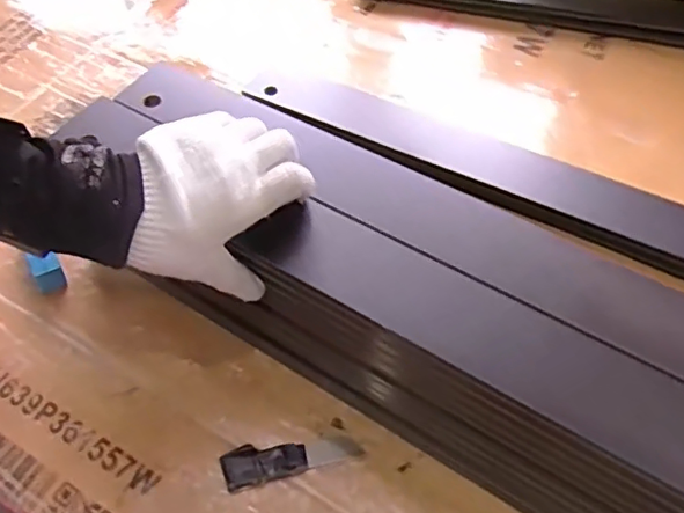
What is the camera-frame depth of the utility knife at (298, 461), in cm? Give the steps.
Edges: (223, 478), (356, 442)
Actual span parallel to the image plane ≈ 9.9 cm
Apparent span = √((356 - 223)² + (478 - 442)²) = 138 px
Focal length ≈ 670 px
Distance = focal length · actual span / apparent span = 670 · 9.9 / 138 = 48.1 cm
